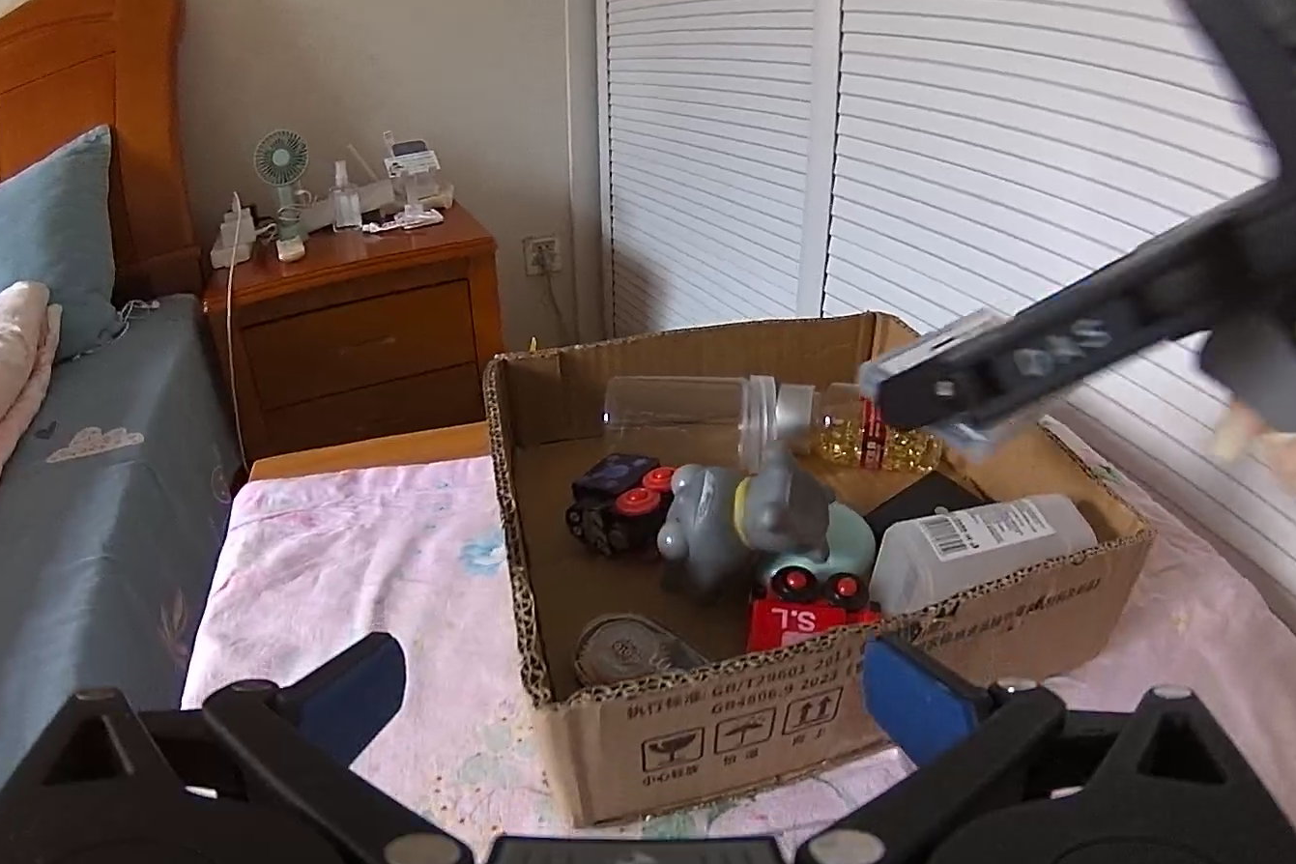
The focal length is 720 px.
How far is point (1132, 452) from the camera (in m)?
0.509
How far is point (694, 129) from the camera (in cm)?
107.9
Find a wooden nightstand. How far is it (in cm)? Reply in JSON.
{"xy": [360, 337], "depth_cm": 107.4}
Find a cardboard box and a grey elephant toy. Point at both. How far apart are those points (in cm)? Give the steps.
Cardboard box: at (640, 748), depth ≈ 21.0 cm
Grey elephant toy: at (726, 516), depth ≈ 29.4 cm
Offset across the image ≈ 7.6 cm
Depth offset = 29.4 - 21.0 = 8.4 cm
Total distance = sqrt(offset across the image^2 + depth offset^2) = sqrt(7.6^2 + 8.4^2) = 11.3 cm
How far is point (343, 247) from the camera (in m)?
1.067
